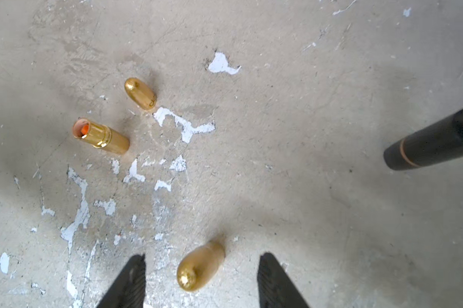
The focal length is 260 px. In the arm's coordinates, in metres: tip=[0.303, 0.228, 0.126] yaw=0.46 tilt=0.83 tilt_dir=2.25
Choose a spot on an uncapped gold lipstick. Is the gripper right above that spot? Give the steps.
Uncapped gold lipstick: pixel (100, 137)
Where the gripper would land: (235, 243)
Offset right in the image ≈ -0.100 m
Offset up in the image ≈ 0.074 m
Image right, in the arm's axes = (cos(yaw), sin(yaw)) = (cos(0.46), sin(0.46)) = (0.896, 0.444)
Image up, in the arm's axes = (-sin(yaw), cos(yaw)) = (-0.444, 0.896)
Move = offset right * image right + offset up * image up = -0.100 * (0.896, 0.444) + 0.074 * (-0.444, 0.896) = (-0.122, 0.022) m
Goal = tip + move = (0.303, 0.228) + (-0.122, 0.022) = (0.181, 0.250) m
Distance to move = sqrt((-0.122)^2 + 0.022^2) = 0.124 m
Lined up (within 0.02 m)? 0.124 >= 0.02, so no
